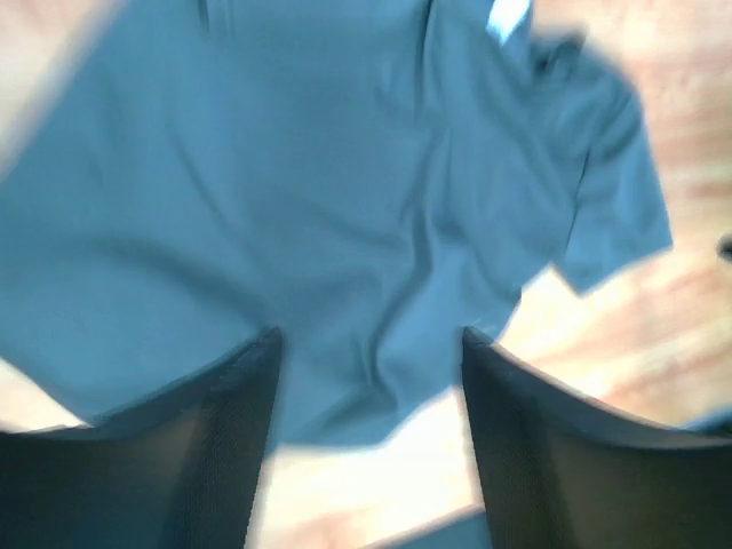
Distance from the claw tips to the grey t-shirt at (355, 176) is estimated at 9 inches.
